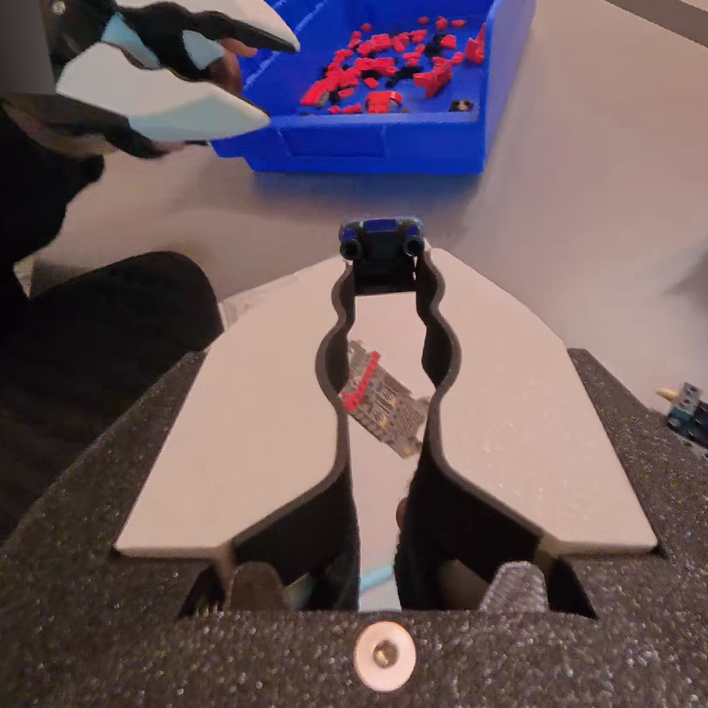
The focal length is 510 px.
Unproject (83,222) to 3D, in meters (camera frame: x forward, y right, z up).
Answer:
(0.413, -0.210, 0.107)

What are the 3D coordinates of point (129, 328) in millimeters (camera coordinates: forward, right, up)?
(303, -125, 18)

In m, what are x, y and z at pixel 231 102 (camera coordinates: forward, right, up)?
(0.197, -0.047, 0.100)

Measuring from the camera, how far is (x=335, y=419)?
0.270ft

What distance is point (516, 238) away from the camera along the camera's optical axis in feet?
1.00

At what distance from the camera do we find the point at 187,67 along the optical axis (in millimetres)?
247

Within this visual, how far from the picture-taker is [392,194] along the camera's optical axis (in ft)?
1.17

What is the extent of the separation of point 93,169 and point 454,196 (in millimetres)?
232

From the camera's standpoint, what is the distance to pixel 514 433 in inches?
3.05

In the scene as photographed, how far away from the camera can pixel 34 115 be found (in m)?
0.22

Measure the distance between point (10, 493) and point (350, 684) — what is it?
0.844 ft

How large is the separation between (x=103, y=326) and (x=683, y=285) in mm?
324

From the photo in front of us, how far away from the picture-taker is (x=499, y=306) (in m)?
0.10

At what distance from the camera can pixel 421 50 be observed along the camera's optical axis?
1.487 ft

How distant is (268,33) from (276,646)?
0.21 m

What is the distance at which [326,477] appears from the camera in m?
0.07
